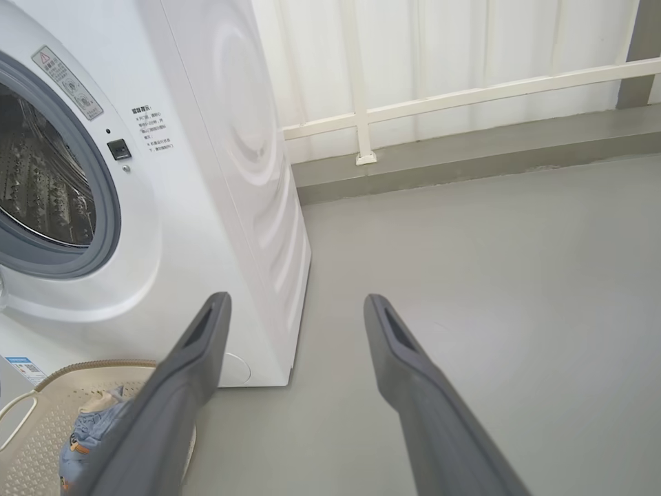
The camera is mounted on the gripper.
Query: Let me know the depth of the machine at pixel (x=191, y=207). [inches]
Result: 14.5 inches
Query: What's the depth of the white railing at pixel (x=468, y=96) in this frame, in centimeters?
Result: 104.3 centimeters
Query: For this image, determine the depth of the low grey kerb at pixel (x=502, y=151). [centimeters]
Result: 102.4 centimeters
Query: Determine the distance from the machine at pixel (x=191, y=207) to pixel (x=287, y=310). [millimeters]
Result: 297 millimeters
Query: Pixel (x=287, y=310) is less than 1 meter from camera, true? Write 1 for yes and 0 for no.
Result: 1
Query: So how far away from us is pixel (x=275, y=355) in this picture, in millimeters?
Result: 519 millimeters
